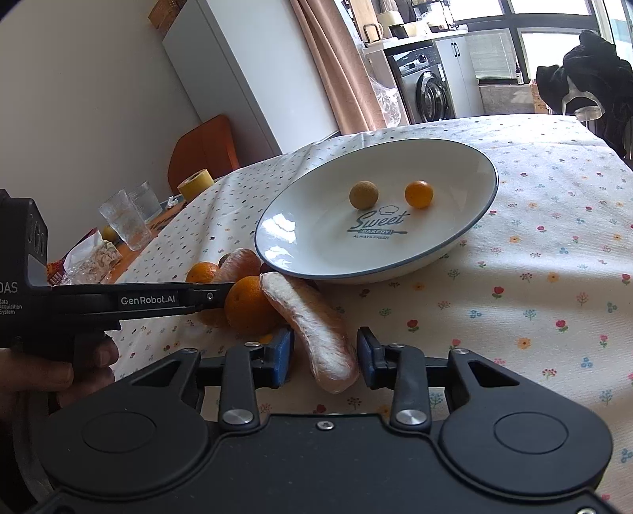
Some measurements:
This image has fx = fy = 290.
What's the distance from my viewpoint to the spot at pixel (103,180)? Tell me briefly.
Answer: Approximately 103.0 centimetres.
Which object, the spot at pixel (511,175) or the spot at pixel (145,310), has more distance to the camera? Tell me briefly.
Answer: The spot at pixel (511,175), by depth.
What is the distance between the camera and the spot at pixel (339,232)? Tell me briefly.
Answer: Roughly 25.8 centimetres.
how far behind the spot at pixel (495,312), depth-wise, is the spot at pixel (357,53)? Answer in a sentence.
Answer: I'd say 90.7 centimetres.
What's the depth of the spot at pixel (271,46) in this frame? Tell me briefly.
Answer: Close to 89.7 centimetres.
